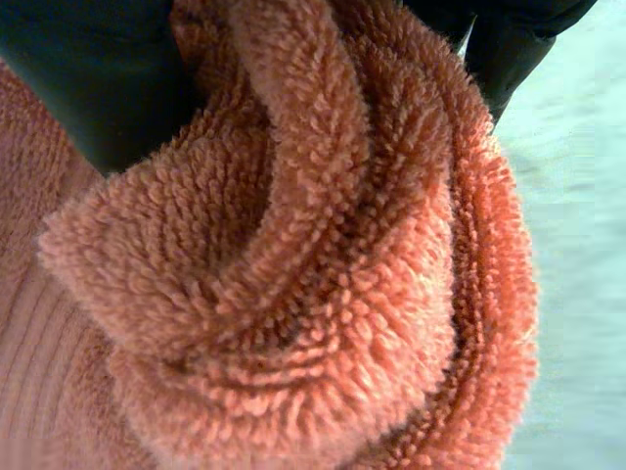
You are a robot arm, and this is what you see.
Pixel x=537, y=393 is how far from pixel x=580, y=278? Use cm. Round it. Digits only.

15

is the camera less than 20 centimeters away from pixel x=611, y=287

Nope

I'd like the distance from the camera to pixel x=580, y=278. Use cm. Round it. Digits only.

46

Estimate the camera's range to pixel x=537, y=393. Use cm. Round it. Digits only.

43

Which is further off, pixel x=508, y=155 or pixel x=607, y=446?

pixel x=508, y=155

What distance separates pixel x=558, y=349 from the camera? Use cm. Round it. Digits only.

44

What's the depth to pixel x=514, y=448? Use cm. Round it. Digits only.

42

